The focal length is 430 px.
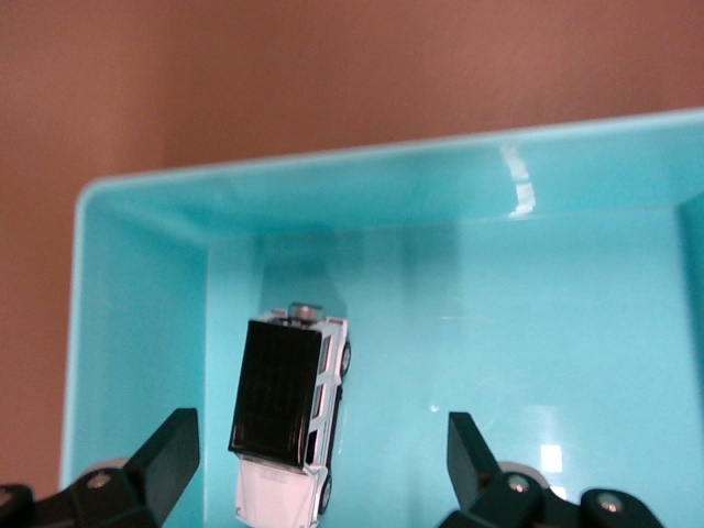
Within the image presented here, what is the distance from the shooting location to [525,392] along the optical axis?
0.243 m

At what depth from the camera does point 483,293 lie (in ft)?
0.834

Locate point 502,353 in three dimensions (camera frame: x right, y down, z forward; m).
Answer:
(0.086, 0.051, 0.248)

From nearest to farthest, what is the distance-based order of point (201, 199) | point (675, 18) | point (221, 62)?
point (201, 199), point (675, 18), point (221, 62)

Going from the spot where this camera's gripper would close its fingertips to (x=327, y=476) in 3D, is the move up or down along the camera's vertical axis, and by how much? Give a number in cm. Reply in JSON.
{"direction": "down", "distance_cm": 6.3}

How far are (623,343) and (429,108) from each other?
186 millimetres

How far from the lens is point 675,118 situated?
0.530 ft

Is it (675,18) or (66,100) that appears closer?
(675,18)

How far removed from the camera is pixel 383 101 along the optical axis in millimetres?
291

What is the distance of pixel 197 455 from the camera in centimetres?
14.9

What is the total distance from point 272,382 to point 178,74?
254 millimetres

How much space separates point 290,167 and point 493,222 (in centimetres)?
13.1

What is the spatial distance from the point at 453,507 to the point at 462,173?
187 mm

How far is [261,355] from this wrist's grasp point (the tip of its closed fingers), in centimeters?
7.3

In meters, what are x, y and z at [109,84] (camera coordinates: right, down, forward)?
(-0.199, -0.148, 0.342)

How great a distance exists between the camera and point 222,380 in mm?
274

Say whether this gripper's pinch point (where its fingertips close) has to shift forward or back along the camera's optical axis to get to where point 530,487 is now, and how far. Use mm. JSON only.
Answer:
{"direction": "back", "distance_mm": 63}

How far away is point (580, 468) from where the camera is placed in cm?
23.2

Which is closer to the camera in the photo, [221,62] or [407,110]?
[407,110]

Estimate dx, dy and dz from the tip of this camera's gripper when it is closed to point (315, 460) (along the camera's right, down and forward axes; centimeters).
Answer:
(-1.1, 4.5, 6.4)

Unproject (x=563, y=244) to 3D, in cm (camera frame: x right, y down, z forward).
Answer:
(12.2, -1.2, 24.8)

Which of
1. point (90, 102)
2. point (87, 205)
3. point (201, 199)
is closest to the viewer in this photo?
point (87, 205)

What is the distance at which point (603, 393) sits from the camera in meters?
0.235

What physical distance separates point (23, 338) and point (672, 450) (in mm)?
441

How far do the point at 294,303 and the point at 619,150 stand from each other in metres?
0.183

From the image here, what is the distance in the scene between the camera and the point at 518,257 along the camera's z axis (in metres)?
0.252
